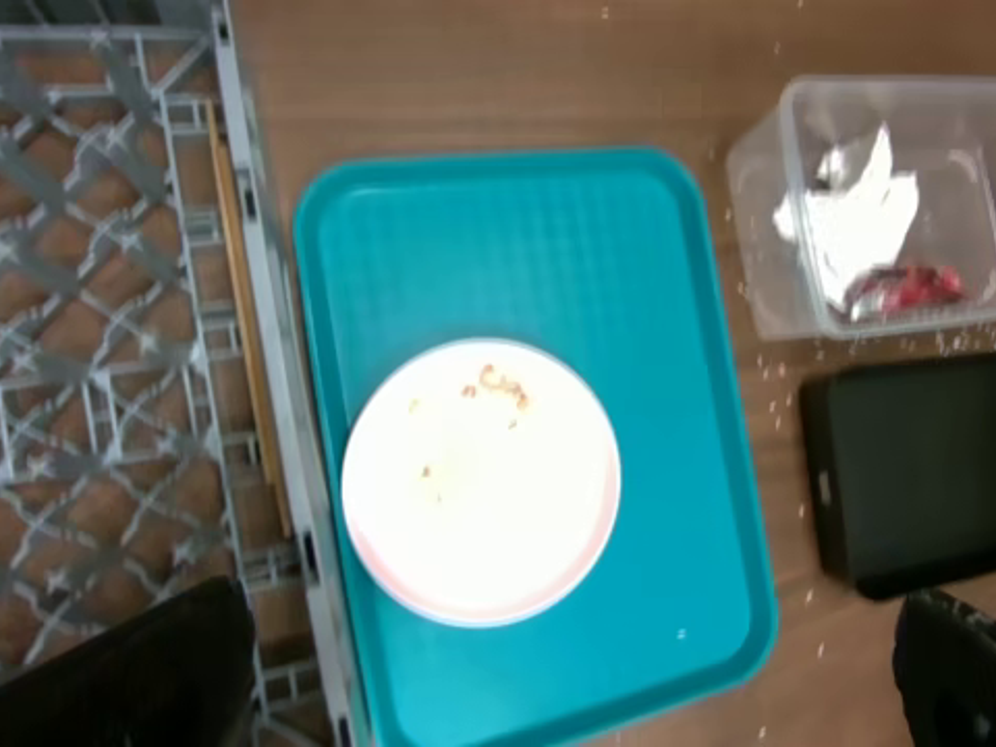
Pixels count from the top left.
Query: Which side of the fingers is the teal tray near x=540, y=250 on, and how far over? Roughly is fine. Answer in a sentence.
Result: Centering the tool tip on the teal tray calls for a sideways translation of 27 millimetres to the left.
Query: How far would the fingers have to move in a straight line to touch the white bowl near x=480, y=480? Roughly is fine. Answer in a sentence.
Result: From the end effector fingertips to the white bowl it is 373 millimetres.
Query: Tool tip moves 200 millimetres along its heading. Still short of the teal tray afterwards?
Result: Yes.
